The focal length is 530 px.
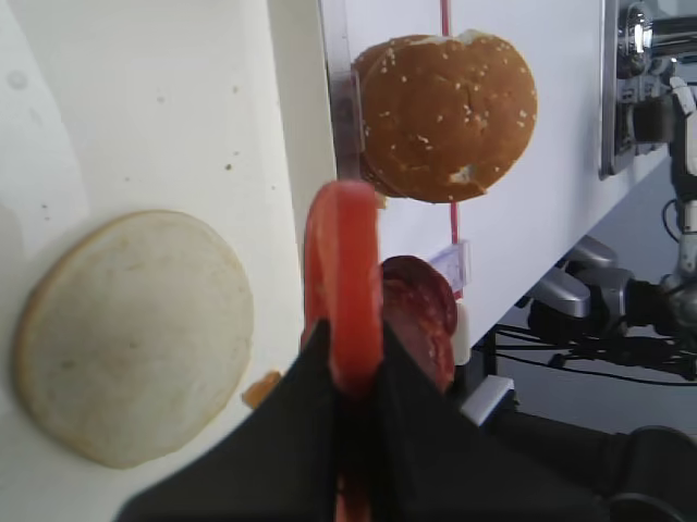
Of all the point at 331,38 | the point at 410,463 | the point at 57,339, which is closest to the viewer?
the point at 410,463

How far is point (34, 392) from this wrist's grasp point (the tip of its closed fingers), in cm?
10.8

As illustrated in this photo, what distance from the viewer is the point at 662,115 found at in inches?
29.02

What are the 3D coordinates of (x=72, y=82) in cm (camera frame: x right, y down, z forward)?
(-9.2, -5.1, 17.9)

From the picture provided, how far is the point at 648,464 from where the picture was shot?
1.245 feet

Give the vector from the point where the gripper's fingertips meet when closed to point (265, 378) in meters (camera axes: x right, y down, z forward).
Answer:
(-0.042, 0.042, 0.139)

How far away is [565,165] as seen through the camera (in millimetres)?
660

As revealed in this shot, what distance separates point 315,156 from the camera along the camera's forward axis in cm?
25.8

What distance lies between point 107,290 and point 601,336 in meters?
0.96

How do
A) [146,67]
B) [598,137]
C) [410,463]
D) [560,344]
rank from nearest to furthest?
[410,463], [146,67], [598,137], [560,344]

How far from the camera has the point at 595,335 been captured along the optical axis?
96.0 cm

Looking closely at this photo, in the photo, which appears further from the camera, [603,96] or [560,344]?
[560,344]

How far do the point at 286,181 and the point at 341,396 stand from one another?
18.2 cm

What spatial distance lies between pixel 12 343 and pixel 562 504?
171 millimetres

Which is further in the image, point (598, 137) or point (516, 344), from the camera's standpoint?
point (516, 344)

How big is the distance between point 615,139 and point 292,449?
0.87 metres

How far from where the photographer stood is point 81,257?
6.81 inches

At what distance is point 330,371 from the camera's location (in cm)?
9.2

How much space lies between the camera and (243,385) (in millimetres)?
249

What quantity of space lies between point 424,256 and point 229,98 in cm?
20.4

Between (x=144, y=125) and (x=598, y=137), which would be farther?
(x=598, y=137)

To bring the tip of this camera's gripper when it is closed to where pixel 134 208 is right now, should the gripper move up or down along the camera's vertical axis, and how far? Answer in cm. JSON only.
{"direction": "up", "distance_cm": 3.8}

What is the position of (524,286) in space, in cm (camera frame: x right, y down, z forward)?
(18.5, 5.4, 56.8)

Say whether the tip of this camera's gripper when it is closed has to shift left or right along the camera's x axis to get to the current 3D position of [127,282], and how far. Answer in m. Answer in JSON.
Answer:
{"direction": "left", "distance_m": 0.077}

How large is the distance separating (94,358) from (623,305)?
95.0 cm

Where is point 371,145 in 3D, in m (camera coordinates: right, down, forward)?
(0.011, -0.045, 0.262)

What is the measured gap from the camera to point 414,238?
1.229 ft
